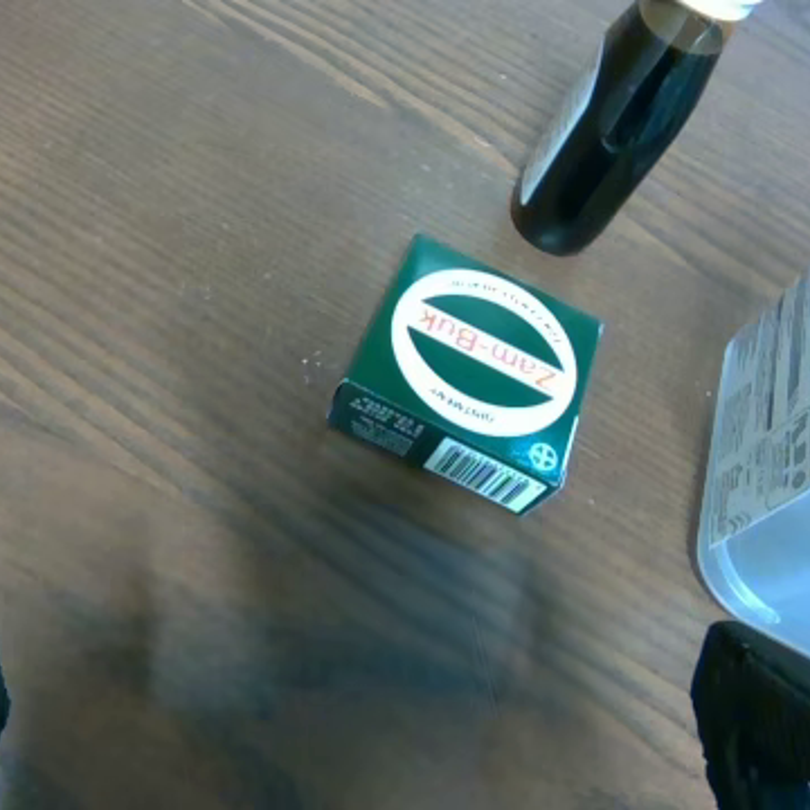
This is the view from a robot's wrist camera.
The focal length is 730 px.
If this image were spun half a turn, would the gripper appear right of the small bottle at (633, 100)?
yes
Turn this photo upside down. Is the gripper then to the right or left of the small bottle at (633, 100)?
right
